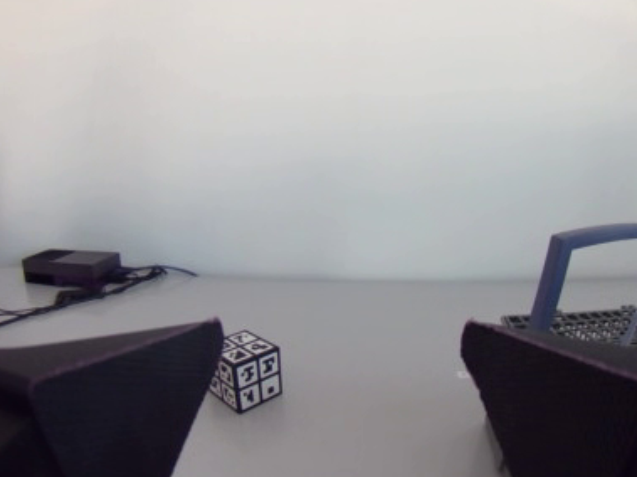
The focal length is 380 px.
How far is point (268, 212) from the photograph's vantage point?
0.814m

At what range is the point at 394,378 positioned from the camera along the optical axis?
42.9 centimetres

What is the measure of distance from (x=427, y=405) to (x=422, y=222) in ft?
1.581

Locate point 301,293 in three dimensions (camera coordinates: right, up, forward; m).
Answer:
(-0.033, -0.105, 0.730)

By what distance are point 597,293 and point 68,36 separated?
1470 millimetres

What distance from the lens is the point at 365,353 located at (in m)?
0.494

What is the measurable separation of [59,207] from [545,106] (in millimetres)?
1239

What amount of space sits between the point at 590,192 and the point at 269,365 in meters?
0.817

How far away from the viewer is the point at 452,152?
0.753m

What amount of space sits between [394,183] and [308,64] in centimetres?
31.2

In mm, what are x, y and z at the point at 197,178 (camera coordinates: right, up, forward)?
(-271, 132, 813)

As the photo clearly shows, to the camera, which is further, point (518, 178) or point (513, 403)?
point (518, 178)

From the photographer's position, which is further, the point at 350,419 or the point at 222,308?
the point at 222,308

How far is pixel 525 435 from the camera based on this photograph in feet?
0.215

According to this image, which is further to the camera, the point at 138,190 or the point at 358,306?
the point at 138,190

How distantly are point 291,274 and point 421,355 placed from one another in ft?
1.349

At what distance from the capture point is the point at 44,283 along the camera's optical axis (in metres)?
0.712

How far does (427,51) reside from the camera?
714 mm

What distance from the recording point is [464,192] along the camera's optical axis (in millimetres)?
767

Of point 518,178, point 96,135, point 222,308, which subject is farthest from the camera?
point 96,135

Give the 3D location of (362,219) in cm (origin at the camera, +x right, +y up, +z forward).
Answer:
(9.2, 4.1, 79.9)

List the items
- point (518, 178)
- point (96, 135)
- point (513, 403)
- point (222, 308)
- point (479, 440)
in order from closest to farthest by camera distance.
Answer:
point (513, 403) → point (479, 440) → point (222, 308) → point (518, 178) → point (96, 135)

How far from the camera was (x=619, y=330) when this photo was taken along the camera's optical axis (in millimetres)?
251
